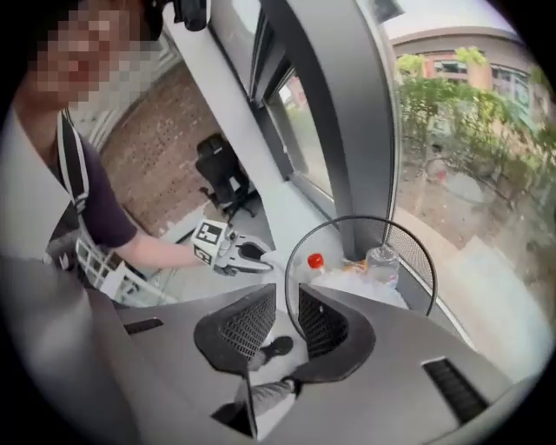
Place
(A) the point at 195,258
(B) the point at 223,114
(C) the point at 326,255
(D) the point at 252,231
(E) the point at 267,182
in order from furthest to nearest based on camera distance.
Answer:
(D) the point at 252,231 → (E) the point at 267,182 → (B) the point at 223,114 → (C) the point at 326,255 → (A) the point at 195,258

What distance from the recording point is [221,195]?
4.276 feet

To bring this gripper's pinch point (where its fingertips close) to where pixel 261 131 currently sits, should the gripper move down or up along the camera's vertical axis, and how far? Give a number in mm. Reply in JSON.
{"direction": "up", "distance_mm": 661}

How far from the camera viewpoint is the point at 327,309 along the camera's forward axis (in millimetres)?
68

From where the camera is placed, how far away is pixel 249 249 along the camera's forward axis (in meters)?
0.325

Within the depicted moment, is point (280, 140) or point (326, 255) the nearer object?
point (326, 255)

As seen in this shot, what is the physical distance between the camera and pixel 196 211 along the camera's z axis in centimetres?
192.0

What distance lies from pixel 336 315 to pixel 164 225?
8.973 feet

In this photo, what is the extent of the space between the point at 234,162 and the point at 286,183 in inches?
25.44

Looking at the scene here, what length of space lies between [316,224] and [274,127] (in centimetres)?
70.5

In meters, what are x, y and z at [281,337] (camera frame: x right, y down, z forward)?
(0.001, 0.691, 0.629)

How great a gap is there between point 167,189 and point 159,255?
2.033 metres

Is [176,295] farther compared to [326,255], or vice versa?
[176,295]

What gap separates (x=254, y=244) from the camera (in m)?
0.318

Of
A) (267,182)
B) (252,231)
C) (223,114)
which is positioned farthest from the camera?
(252,231)

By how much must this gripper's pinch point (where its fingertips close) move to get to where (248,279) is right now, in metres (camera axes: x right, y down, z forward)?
(-0.256, 0.429, 0.909)

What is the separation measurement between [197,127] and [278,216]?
169.1cm

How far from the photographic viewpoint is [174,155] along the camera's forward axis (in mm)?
1413

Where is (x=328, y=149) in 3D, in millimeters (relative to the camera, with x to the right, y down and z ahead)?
(75, -113, 185)

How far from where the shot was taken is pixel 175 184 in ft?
5.343

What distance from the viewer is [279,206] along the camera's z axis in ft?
2.685

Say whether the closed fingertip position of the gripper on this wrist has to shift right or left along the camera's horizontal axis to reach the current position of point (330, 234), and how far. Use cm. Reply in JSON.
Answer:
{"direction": "right", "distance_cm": 21.3}

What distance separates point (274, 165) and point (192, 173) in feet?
4.682

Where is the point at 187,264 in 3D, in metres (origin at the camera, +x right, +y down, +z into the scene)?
(-0.254, 0.119, 0.304)

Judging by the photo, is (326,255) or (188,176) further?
(188,176)

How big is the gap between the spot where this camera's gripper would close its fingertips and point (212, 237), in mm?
209

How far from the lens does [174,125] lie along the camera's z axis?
1203 mm
